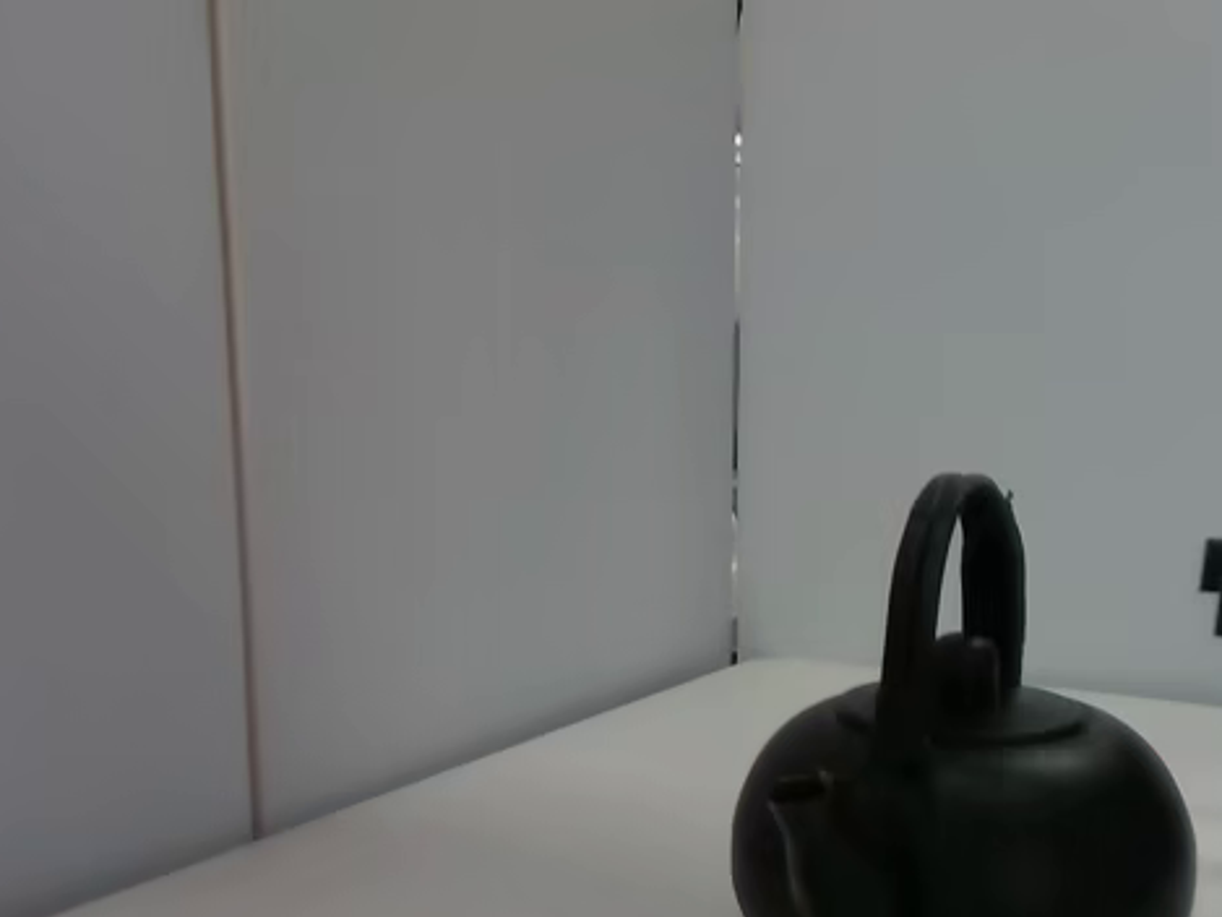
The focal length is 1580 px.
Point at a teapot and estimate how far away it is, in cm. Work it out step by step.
Location: (967, 858)
Edges: (744, 910), (1090, 707)
Span in the image = sqrt((1090 - 744)^2 + (910 - 707)^2) = 401 px
Real span: about 11.5 cm
Distance = focal length * real span / span in the image = 1580 * 11.5 / 401 = 45.3 cm
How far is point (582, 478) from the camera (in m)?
0.807
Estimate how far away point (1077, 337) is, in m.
0.851
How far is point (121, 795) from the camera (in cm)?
57.3
